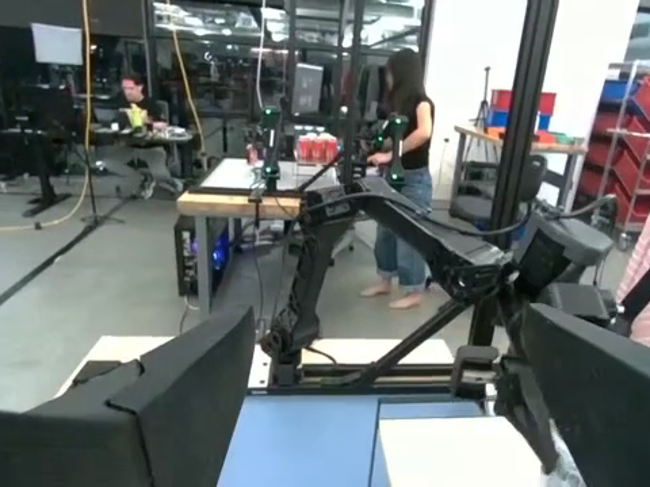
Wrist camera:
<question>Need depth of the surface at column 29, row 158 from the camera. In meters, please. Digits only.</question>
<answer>4.08</answer>
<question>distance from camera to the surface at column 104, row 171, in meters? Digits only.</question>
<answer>4.46</answer>
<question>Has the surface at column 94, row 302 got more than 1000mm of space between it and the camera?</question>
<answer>Yes.</answer>
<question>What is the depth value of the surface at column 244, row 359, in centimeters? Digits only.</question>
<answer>10</answer>
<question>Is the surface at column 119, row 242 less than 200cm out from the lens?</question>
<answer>No.</answer>
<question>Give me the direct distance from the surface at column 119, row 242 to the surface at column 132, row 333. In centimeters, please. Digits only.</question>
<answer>139</answer>
